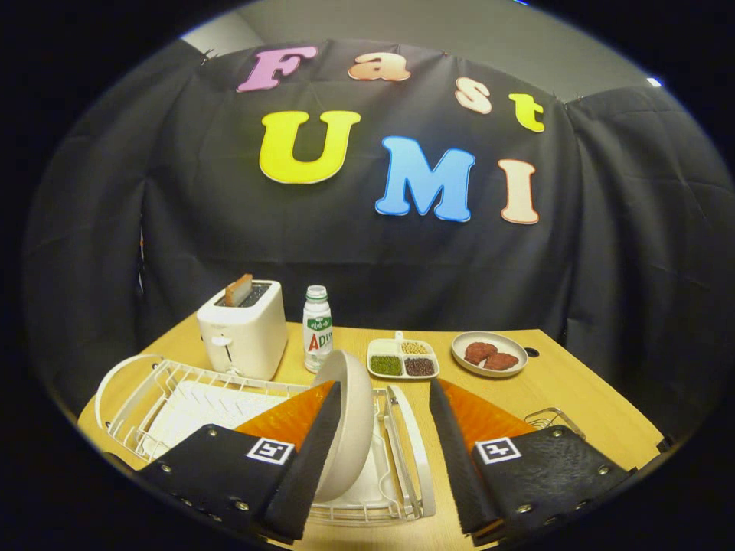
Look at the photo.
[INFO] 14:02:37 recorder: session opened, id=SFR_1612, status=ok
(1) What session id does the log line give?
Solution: SFR_1612
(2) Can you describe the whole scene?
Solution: A two-fingered gripper reaches over a light wooden table that holds a white toaster with bread in it, a bottle, a white dish rack, a divided dish and a plate of brown food. A pale round dish stands on its edge by the left finger. Behind the table is a black curtain with large colorful letters on it.
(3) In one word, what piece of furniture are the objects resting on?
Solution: Table
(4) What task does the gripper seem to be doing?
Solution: It seems to be handling a pale dish at the dish rack.
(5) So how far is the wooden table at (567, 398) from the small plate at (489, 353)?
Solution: ~23.9 cm
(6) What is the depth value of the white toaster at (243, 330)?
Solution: That's 35.0 cm.
